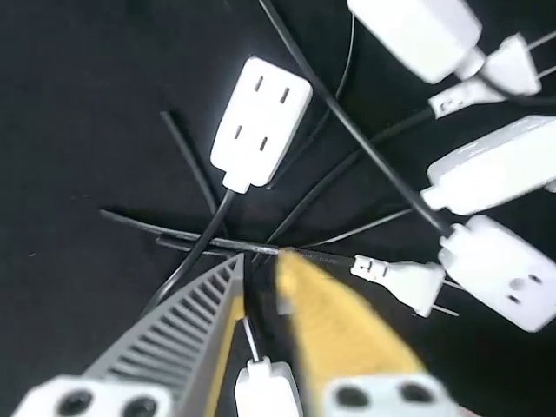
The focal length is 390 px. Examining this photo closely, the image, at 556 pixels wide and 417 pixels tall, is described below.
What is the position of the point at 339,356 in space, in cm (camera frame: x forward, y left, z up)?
(8.8, -1.6, -3.4)

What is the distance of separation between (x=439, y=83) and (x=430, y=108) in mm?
10

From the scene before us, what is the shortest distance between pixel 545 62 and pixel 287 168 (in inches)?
4.51

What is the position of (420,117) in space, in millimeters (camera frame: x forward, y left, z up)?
(170, -65, 37)

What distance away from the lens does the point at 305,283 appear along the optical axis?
4.68 inches

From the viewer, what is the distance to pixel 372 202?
180 millimetres

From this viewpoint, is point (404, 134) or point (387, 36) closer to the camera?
point (387, 36)

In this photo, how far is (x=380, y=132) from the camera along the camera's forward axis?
174mm

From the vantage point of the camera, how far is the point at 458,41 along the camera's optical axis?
0.480ft

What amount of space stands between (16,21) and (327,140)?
155 millimetres

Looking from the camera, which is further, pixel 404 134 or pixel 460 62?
pixel 404 134

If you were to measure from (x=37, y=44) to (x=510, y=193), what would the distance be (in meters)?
0.214

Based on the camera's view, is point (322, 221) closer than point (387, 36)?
No

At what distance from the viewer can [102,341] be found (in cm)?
21.2

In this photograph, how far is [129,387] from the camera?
7.3 centimetres

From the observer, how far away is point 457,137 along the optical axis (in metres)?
0.171

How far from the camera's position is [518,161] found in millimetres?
148
